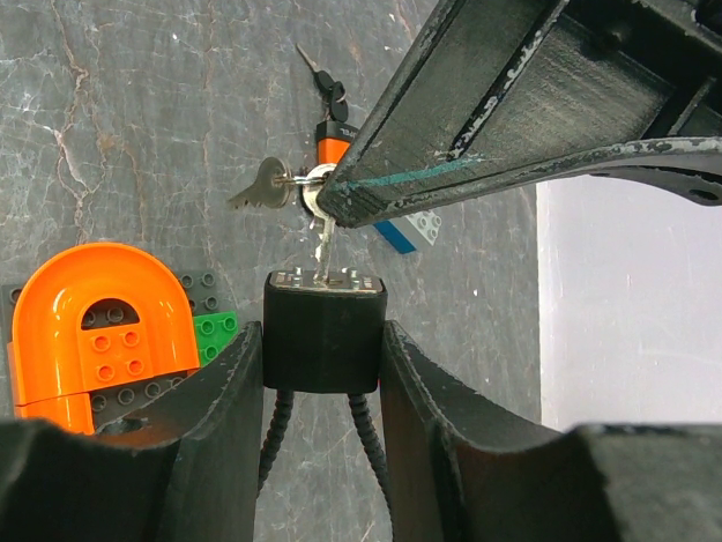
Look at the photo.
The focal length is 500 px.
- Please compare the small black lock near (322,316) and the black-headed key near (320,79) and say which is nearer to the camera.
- the small black lock
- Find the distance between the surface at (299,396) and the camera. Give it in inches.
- approx. 15.0 in
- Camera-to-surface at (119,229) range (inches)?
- approx. 12.0 in
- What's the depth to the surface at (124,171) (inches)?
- approx. 12.4 in
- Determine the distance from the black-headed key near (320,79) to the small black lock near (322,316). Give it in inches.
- approx. 14.6 in
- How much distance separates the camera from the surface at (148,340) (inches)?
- approx. 11.0 in
